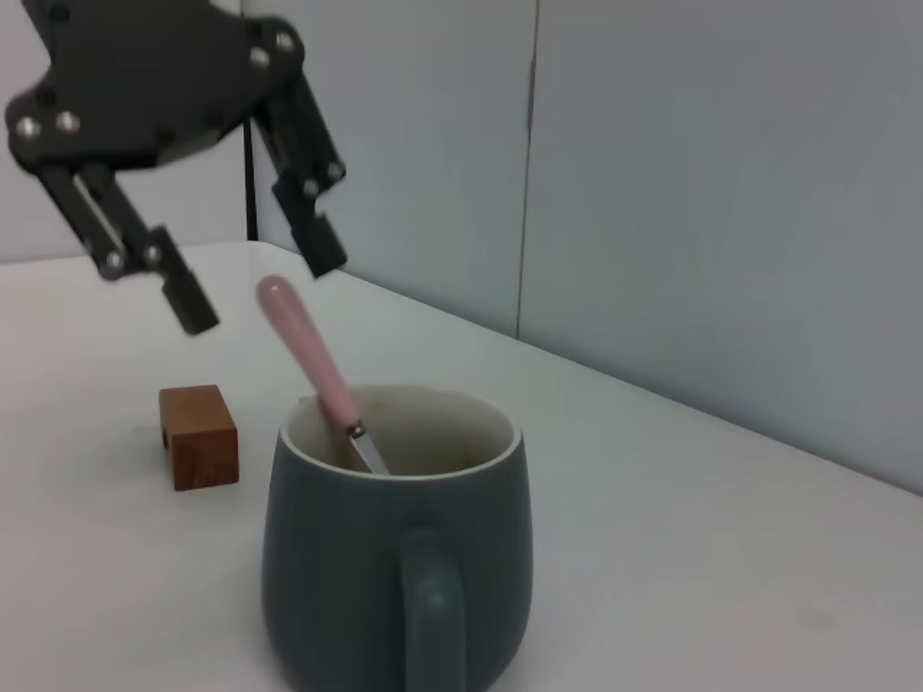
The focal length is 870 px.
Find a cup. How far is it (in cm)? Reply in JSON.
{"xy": [398, 573], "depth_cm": 24.8}
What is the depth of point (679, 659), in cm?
31.8
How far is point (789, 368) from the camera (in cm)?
50.3
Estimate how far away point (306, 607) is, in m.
0.26
